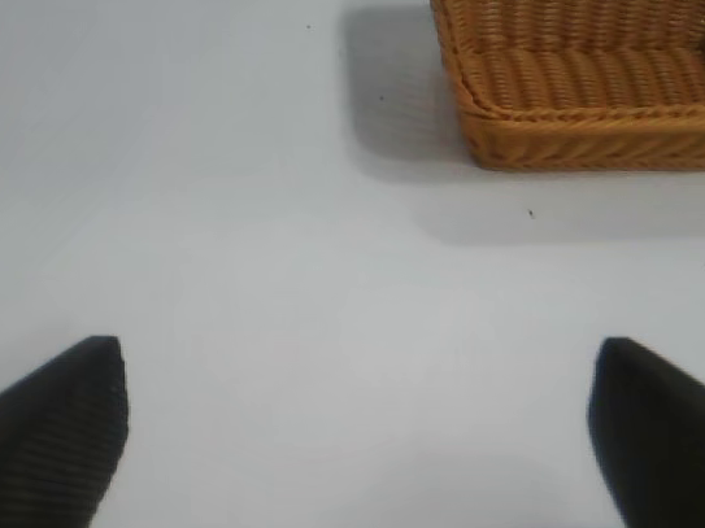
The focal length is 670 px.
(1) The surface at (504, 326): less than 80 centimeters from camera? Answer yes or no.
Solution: yes
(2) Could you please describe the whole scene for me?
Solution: A brown woven basket sits on a plain, pale surface at the upper right, partly cut off by the edge of the photo. The surface is mostly bare, with a few tiny dark specks and soft shadows near the basket. Two dark, blurry gripper fingers reach in from the lower left and lower right.
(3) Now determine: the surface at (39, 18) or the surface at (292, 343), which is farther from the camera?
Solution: the surface at (39, 18)
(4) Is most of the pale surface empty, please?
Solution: Yes, most of the pale surface is empty.
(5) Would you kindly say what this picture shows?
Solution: The picture shows part of a brown wicker basket on a whitish surface, with two dark gripper fingers at the lower corners.
